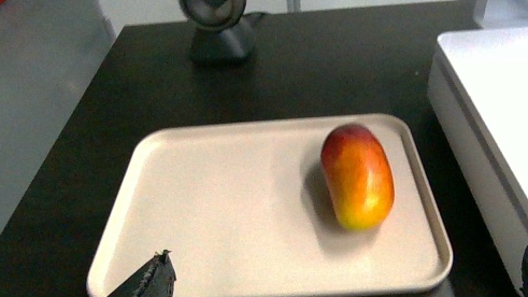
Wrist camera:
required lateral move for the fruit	Right
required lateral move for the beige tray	Left
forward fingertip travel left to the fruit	24.2 cm
